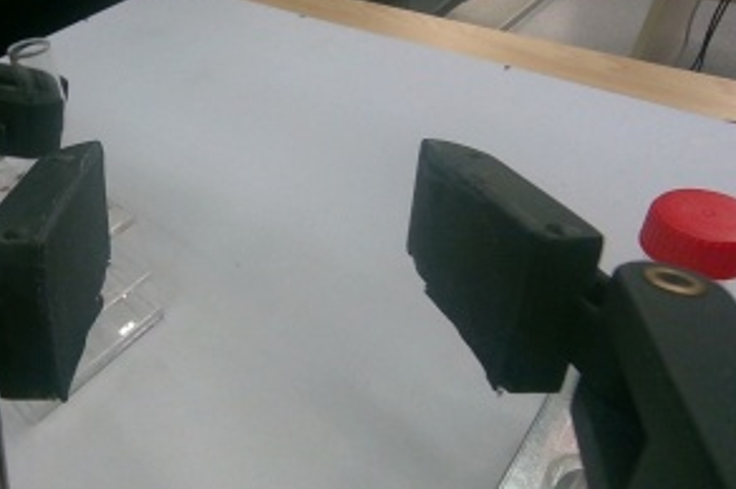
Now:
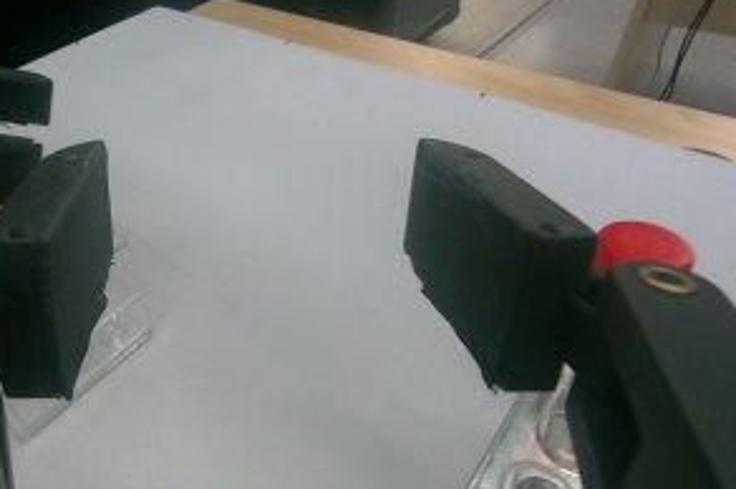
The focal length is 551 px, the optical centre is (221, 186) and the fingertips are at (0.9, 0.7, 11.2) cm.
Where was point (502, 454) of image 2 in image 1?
[539, 442]
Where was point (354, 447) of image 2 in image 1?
[375, 433]
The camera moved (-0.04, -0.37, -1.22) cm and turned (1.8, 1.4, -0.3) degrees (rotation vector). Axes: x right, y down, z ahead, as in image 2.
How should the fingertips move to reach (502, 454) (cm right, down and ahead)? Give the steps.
In image 1: (539, 442)
Lens distortion: small
Without the rotation = (539, 442) rotated by (-1.8, -1.4, 0.3) degrees = (525, 461)
Parallax in x = 525 - 502 = 23 px
Pixels from centre = 525 - 221 = 304 px
Depth = (focal length · move right - pixels from centre · move ahead) / parallax = (551 · (-0.04) - 304 · (-1.22)) / 23 = (-22.04 - (-370.88)) / 23 = 348.84 / 23 = 15.2 cm
Right of the camera ≈ 7.9 cm
Down from the camera ≈ 7.5 cm
Offset = (right, down, depth) - fingertips = (7.9, 7.5, 15.2) - (0.9, 0.7, 11.2) = (7.0, 6.8, 4.0) cm
Would the fingertips close on that exact spot? no
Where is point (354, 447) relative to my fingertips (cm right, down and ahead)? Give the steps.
In image 1: (375, 433)
Lens distortion: small
Without the rotation = (375, 433) rotated by (-1.8, -1.4, 0.3) degrees = (361, 453)
Parallax in x = 361 - 354 = 7 px, too small to triangulate
Estimated depth ≈ 23.6 cm
Right of the camera = (x - centre x) · depth / focal length = (354 - 221) · 23.6 / 551 = 5.7 cm
Down from the camera = (y - centre y) · depth / focal length = (447 - 186) · 23.6 / 551 = 11.2 cm
Offset = (right, down, depth) - fingertips = (5.7, 11.2, 23.6) - (0.9, 0.7, 11.2) = (4.8, 10.5, 12.4) cm
Would the fingertips close on that exact spot? no
